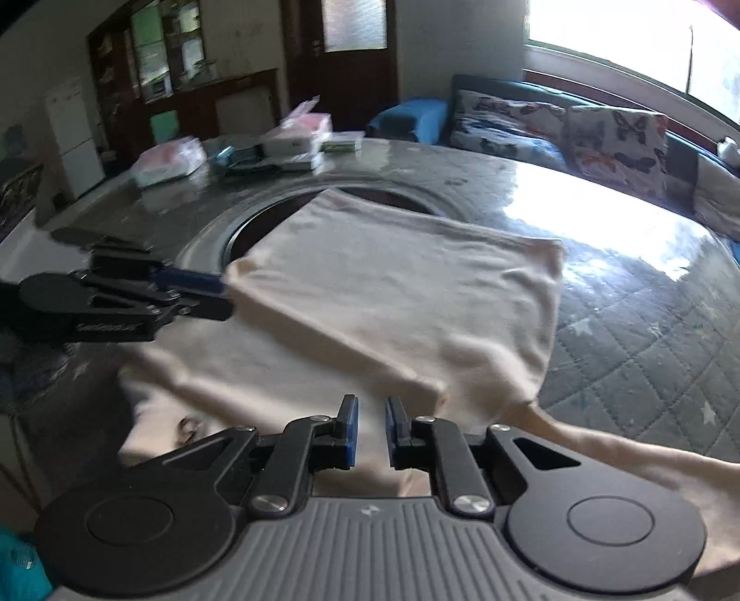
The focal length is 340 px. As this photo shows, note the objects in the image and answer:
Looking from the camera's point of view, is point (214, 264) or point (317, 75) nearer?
point (214, 264)

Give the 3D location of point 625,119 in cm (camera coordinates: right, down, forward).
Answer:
(136.2, -106.6, 120.6)

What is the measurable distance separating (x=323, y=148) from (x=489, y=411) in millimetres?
527

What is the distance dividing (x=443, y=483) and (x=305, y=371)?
161 millimetres

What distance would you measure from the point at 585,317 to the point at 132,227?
0.576 m

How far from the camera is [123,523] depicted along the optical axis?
0.042m

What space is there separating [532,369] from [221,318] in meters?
0.213

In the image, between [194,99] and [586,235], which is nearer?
[586,235]

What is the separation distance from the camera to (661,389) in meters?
0.191

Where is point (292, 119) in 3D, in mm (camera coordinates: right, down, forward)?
(-128, -335, 496)

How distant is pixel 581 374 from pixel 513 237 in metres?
0.164

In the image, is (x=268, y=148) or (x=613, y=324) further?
(x=268, y=148)

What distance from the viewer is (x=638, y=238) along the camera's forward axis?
1.135ft

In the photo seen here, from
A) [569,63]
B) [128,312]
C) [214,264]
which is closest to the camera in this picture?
[128,312]

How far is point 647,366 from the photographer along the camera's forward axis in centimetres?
20.7

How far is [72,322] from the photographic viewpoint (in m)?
0.125

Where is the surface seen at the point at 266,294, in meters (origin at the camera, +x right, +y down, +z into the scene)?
(-0.086, -0.022, 0.280)

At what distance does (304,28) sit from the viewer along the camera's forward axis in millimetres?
1884

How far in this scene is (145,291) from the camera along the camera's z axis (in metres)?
0.172

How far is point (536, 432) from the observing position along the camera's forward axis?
163 millimetres

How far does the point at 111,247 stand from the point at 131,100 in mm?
4470

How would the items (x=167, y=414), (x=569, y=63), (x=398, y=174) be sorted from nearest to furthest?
(x=167, y=414) < (x=398, y=174) < (x=569, y=63)

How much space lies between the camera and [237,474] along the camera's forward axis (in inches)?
2.78
